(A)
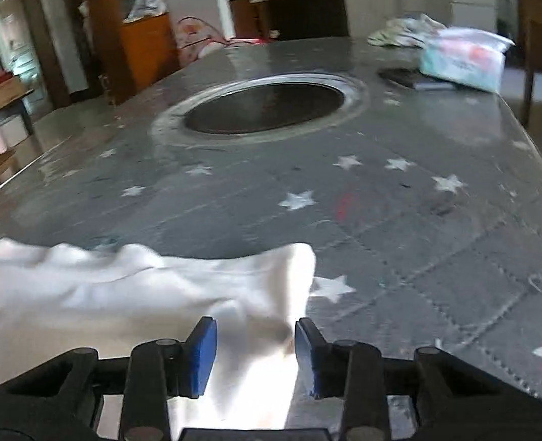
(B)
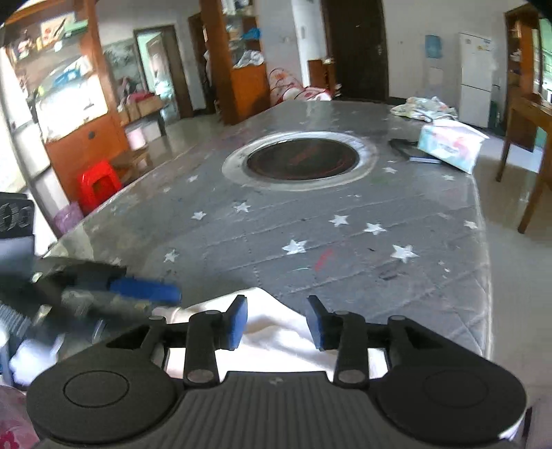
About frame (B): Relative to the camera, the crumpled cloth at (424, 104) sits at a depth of 668 mm.
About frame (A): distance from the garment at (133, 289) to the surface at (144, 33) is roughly 3602 mm
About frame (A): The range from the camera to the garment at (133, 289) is 177 mm.
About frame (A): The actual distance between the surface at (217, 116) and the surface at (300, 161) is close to 210 mm.
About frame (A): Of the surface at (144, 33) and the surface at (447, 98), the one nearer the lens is the surface at (447, 98).
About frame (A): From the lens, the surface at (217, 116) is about 504 mm away.
